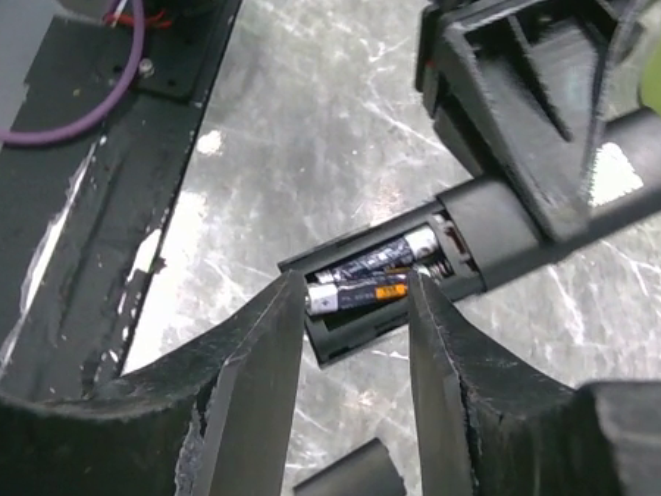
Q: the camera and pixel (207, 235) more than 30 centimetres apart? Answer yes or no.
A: Yes
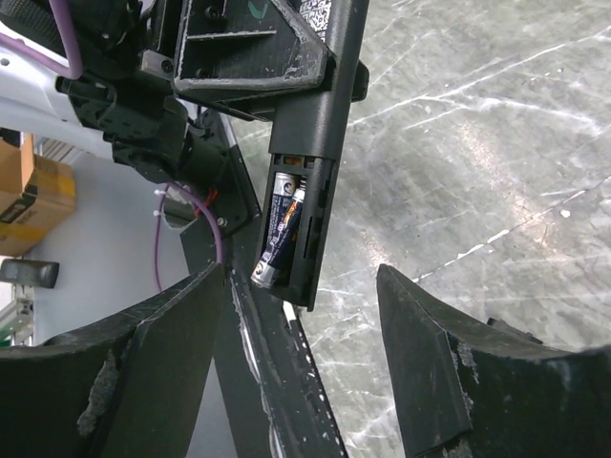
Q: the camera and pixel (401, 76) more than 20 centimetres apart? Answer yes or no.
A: Yes
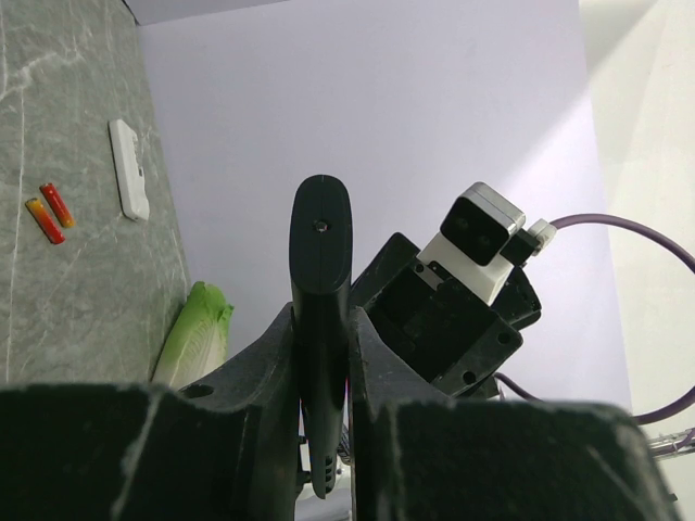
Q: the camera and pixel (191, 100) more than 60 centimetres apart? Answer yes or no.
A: Yes
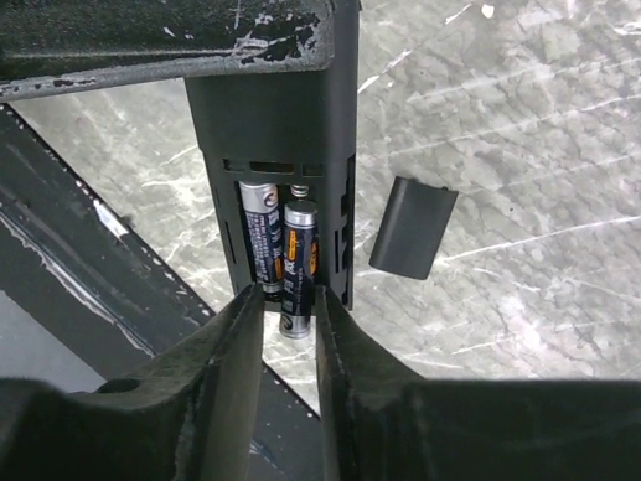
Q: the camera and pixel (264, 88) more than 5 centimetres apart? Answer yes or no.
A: Yes
